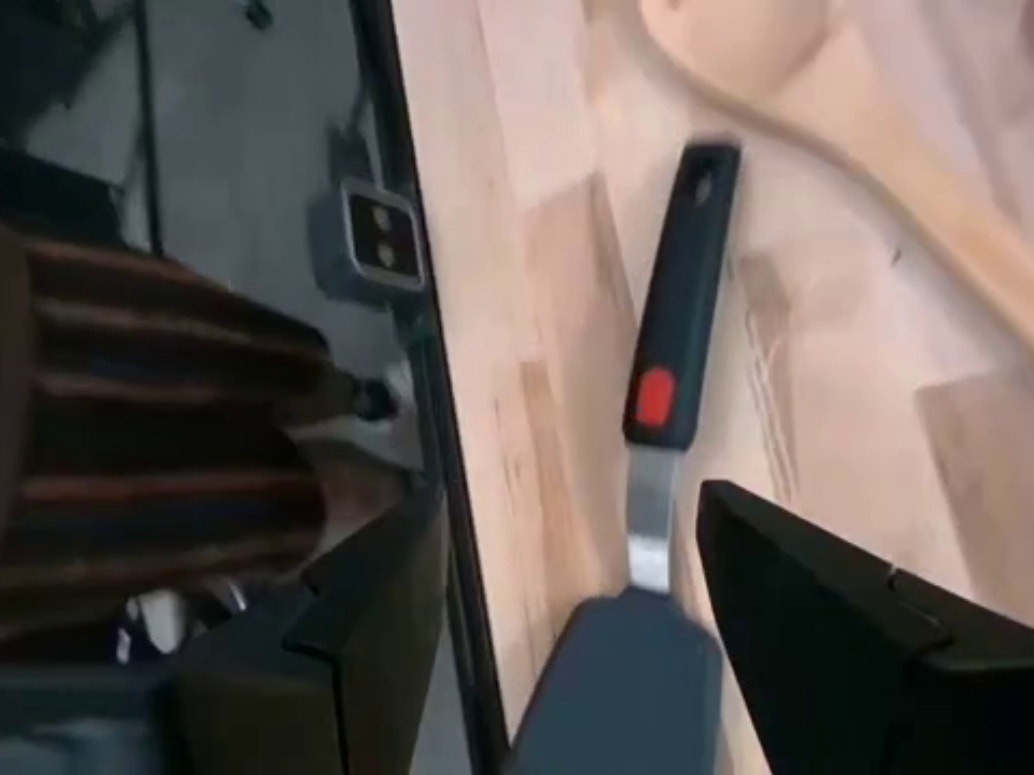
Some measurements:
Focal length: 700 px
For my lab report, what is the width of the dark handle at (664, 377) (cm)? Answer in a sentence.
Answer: Side to side, the width of the dark handle at (664, 377) is about 2.4 cm.
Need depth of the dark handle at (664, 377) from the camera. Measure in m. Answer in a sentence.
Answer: The dark handle at (664, 377) sits 0.241 m from the camera.
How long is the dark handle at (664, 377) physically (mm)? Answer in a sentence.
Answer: Measured along its longest side, the dark handle at (664, 377) is about 115 mm.
